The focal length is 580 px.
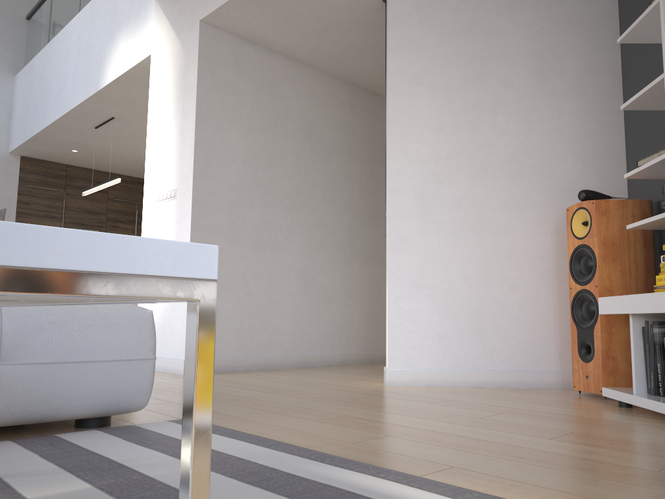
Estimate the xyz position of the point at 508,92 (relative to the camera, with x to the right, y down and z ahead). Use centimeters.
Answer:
(108, -96, 354)

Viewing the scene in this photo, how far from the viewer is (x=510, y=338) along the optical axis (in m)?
3.36

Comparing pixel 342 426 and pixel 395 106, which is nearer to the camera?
pixel 342 426

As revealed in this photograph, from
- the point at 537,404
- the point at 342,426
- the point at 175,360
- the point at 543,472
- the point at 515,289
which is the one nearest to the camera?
the point at 543,472

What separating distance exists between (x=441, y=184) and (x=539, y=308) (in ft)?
3.03

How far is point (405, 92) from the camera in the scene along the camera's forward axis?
3.56m

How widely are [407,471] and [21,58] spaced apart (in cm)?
833

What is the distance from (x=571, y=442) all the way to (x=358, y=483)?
2.90ft

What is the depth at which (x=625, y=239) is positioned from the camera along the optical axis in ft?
9.64

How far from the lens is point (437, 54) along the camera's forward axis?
11.8ft

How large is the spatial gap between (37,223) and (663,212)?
742 cm

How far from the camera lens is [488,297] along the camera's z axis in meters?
3.39

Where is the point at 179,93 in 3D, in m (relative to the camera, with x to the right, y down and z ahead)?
(-1.13, -1.15, 4.25)

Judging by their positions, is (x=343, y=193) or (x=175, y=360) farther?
(x=343, y=193)

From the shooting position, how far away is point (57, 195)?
7973 millimetres

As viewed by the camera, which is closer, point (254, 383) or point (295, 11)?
point (254, 383)

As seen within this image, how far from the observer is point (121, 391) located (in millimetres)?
1942

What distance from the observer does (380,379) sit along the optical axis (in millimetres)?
3732

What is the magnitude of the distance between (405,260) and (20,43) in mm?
6996

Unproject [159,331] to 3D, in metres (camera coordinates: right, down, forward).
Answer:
(-1.24, 0.59, 4.14)

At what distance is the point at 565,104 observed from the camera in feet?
11.6

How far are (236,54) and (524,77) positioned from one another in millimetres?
2104

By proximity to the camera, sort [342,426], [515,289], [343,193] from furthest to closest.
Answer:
[343,193], [515,289], [342,426]
